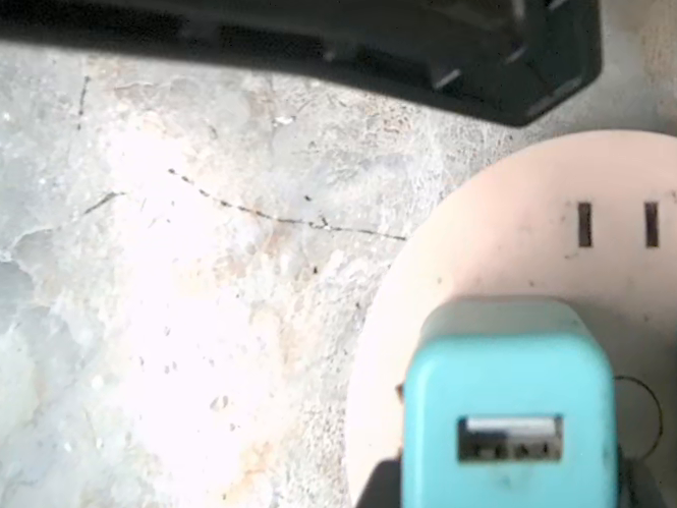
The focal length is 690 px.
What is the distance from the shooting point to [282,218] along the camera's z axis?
0.165 metres

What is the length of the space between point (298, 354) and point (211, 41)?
0.109 meters

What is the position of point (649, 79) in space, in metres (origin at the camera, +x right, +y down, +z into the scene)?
(0.072, -0.037, 0.146)

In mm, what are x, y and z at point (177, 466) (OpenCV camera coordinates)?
(-31, 40, 171)

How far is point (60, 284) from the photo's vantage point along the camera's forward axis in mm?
177

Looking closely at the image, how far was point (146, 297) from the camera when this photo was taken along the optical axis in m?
0.172

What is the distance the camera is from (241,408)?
6.62 inches

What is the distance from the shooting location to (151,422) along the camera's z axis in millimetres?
172

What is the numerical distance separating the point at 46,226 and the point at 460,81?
0.127m

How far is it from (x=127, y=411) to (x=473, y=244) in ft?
0.287

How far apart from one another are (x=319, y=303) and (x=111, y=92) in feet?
0.221

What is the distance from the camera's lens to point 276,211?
166mm

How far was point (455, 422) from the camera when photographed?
8.6 centimetres

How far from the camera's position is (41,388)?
0.178 m

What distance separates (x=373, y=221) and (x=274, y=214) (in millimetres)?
23

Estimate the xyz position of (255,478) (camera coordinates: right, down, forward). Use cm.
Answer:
(-1.5, 4.3, 16.8)

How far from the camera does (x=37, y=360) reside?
0.583ft

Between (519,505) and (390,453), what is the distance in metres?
0.050

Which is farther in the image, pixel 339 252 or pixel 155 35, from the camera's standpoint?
pixel 339 252

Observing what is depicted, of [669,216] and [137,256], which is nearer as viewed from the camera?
[669,216]

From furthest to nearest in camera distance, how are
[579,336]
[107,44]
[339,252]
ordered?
[339,252], [579,336], [107,44]

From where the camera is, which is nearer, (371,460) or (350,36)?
(350,36)

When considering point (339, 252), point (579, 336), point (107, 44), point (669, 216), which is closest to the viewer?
point (107, 44)
